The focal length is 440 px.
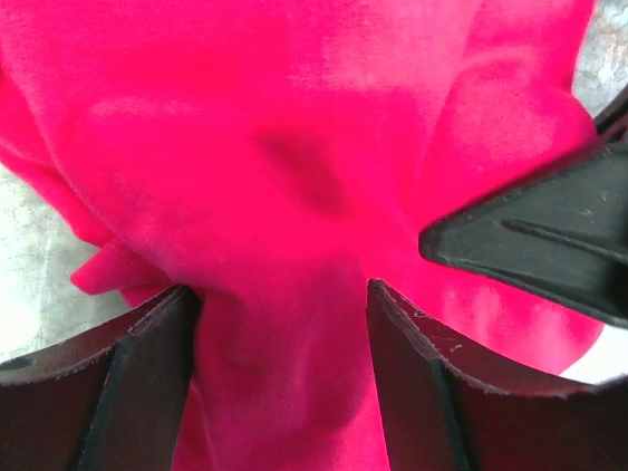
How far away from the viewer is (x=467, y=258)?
0.176 metres

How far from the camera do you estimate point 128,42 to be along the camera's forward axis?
0.117m

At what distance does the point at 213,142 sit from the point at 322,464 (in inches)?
4.72

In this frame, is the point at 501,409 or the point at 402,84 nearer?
the point at 501,409

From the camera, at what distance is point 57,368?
71 millimetres

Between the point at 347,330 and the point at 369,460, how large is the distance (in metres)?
0.056

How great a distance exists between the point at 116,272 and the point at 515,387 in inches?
4.51

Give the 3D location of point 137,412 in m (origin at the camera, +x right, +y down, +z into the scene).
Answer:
(-0.038, 0.038, 0.093)

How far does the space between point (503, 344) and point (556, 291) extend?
0.040m

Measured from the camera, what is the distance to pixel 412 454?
9.1cm

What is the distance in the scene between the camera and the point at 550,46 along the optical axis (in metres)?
0.172

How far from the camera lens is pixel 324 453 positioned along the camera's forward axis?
0.158 m

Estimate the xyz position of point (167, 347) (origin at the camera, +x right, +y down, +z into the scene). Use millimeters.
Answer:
(-38, 29, 113)

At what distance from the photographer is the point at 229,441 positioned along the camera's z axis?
14.6 centimetres

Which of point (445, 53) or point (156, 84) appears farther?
point (445, 53)

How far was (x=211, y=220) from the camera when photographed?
0.427 feet

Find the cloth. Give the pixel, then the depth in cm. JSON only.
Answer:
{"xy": [281, 132], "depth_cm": 13.7}

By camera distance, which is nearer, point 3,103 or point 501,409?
point 501,409
